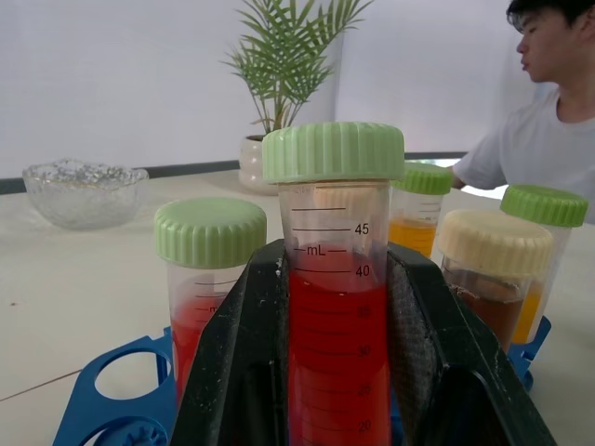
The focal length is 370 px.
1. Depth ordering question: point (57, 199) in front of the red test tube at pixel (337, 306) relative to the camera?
no
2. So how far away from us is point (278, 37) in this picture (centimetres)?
I'd estimate 48.6 cm.
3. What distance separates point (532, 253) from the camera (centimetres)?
It's 12.2 cm away.
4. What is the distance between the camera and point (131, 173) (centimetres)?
Looks like 48.2 cm.
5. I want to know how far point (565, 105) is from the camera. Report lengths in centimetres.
I'd estimate 82.3 cm.
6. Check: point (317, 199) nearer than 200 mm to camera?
yes
